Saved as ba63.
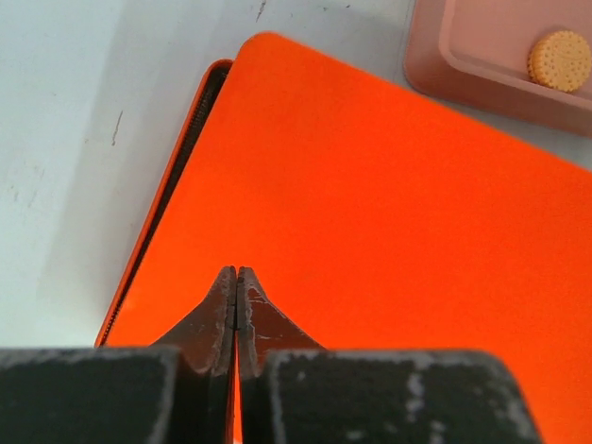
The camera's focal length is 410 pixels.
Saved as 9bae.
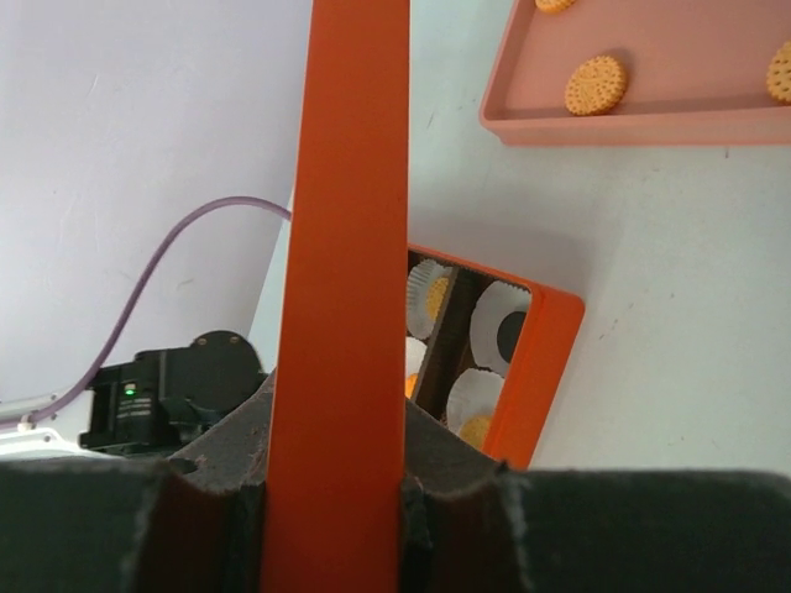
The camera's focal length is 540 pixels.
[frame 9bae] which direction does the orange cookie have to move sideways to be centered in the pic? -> Left
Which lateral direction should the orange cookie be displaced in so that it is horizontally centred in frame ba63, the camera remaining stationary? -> Left
